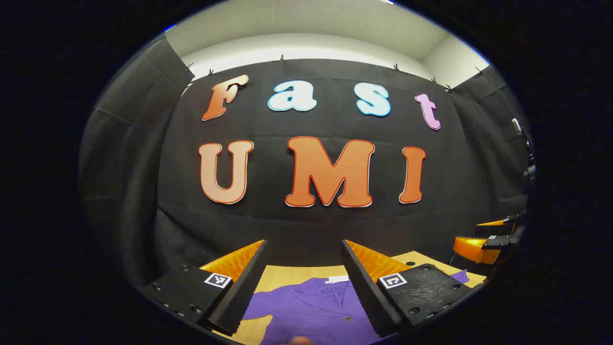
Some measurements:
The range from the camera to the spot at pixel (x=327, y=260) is 67cm.
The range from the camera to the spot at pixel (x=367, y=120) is 66cm.
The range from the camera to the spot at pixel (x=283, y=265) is 67cm.
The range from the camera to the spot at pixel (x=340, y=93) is 67cm.
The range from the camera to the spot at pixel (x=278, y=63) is 68cm.
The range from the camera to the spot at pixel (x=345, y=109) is 66cm.
